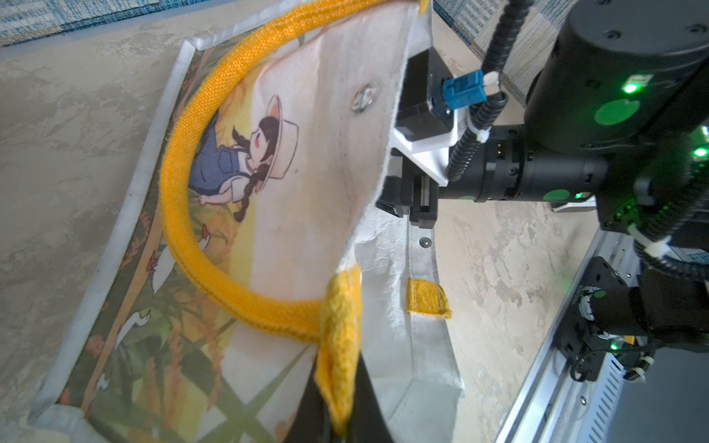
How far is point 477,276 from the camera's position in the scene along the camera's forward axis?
1.231ft

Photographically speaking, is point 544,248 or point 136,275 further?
point 544,248

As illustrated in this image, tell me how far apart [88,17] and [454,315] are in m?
0.65

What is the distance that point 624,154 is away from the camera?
15.4 centimetres

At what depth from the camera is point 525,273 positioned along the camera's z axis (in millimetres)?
401

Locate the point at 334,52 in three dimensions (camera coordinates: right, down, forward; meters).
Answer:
(-0.004, -0.074, 0.121)

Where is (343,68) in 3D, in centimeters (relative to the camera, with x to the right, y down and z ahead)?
(0.0, -6.3, 11.3)

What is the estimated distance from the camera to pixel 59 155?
27.9cm

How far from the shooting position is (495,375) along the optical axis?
334 mm

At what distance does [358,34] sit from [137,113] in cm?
33.9

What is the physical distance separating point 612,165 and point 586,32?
0.10 metres

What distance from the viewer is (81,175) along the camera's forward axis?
27.7cm

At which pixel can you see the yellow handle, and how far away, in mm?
(180, 172), 182 mm

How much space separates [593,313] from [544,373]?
11.9 cm

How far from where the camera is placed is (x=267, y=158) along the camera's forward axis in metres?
0.16

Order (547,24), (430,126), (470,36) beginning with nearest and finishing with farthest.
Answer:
(430,126), (547,24), (470,36)

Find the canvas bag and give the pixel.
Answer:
(346, 154)

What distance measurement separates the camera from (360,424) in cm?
5.8

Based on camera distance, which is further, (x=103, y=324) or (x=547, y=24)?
(x=547, y=24)
